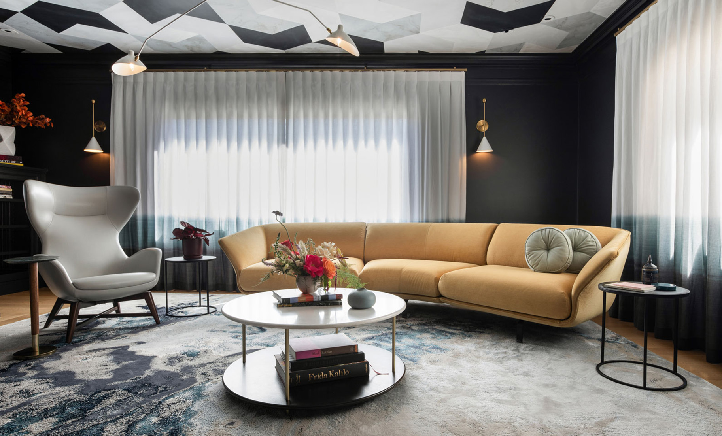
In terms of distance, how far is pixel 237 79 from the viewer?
4504 mm

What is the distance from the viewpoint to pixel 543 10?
343 cm

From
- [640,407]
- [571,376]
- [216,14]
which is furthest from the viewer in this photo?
[216,14]

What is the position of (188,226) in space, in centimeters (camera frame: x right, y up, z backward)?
(-145, -7, -340)

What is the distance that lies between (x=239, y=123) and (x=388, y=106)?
167cm

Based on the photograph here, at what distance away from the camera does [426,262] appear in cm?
348

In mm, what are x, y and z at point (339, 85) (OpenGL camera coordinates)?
(-234, 1459, -4477)

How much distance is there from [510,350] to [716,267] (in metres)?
1.26

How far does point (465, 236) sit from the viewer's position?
145 inches

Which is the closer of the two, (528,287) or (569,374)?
(569,374)

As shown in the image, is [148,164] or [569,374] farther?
[148,164]

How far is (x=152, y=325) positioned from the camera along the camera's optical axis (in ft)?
9.78

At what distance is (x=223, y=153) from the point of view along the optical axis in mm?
4496

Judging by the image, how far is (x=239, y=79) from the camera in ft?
14.8

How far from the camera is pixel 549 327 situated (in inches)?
114

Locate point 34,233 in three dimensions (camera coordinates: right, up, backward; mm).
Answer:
(-3602, -175, -4477)

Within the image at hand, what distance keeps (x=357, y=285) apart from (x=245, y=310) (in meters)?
0.54

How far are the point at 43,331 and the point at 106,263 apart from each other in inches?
23.9

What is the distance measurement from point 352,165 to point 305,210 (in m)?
0.72

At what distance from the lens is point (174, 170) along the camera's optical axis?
4.50 meters

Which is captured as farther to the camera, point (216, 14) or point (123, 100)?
point (123, 100)

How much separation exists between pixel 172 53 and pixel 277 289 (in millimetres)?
3050

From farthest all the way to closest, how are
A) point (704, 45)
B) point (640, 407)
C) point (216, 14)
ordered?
point (216, 14) > point (704, 45) > point (640, 407)
